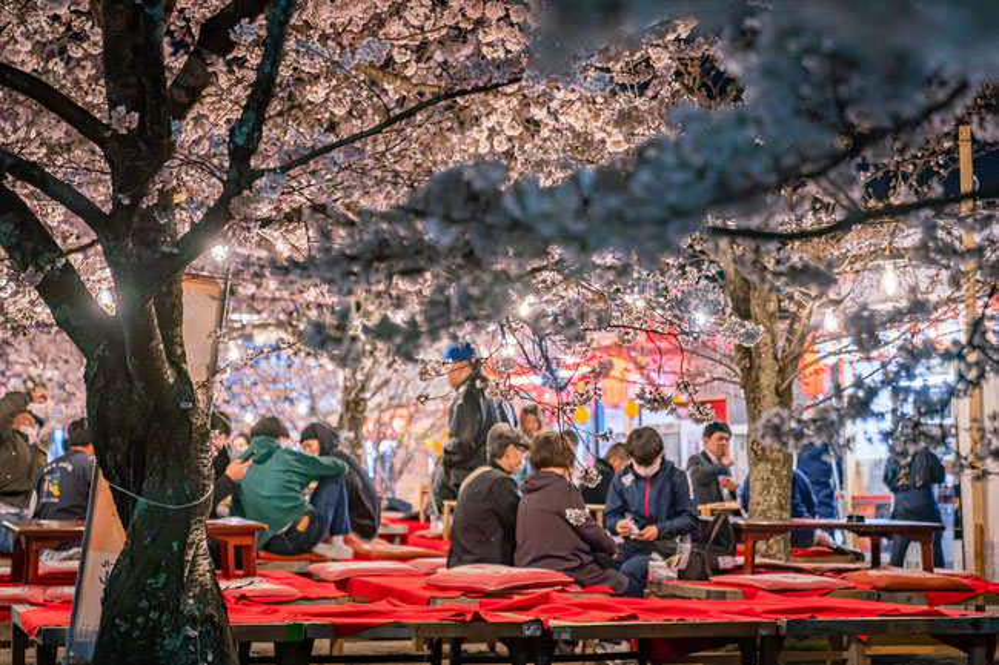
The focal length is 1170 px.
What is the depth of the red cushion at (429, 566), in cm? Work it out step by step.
Edges: (407, 562), (446, 558)
True size ≈ 31.5 cm
Apparent size = sqrt((446 - 407)^2 + (562 - 558)^2) = 39 px
Depth = focal length * true size / apparent size = 1170 * 31.5 / 39 = 945.0 cm
